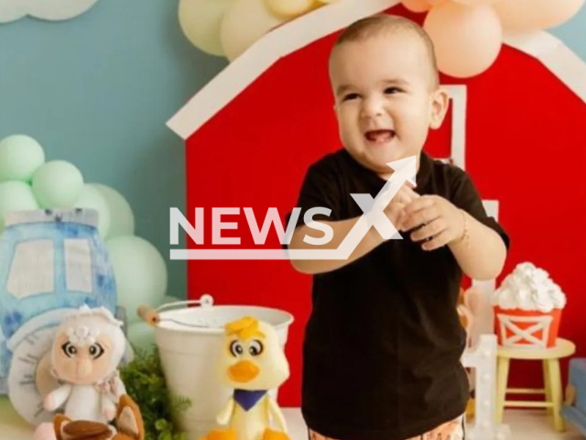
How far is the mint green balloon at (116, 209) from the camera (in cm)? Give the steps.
Edge pixels: (99, 183), (114, 236)
Actual size ≈ 13.0 cm
Size in pixels = √((114 - 99)² + (236 - 183)²) = 55 px
Focal length ≈ 840 px
Distance from the camera = focal length · actual size / size in pixels = 840 · 13.0 / 55 = 198.5 cm
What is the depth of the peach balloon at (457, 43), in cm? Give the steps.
Edge pixels: (424, 30), (502, 30)
Actual size ≈ 14.8 cm
Size in pixels = 502 - 424 = 78 px
Distance from the camera = focal length · actual size / size in pixels = 840 · 14.8 / 78 = 159.4 cm
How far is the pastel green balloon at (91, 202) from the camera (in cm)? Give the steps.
Edge pixels: (85, 183), (104, 239)
Actual size ≈ 13.1 cm
Size in pixels = √((104 - 85)² + (239 - 183)²) = 59 px
Distance from the camera = focal length · actual size / size in pixels = 840 · 13.1 / 59 = 186.5 cm
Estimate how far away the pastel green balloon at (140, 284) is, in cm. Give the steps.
Edge pixels: (118, 236), (136, 320)
Actual size ≈ 19.1 cm
Size in pixels = √((136 - 118)² + (320 - 236)²) = 86 px
Distance from the camera = focal length · actual size / size in pixels = 840 · 19.1 / 86 = 186.6 cm
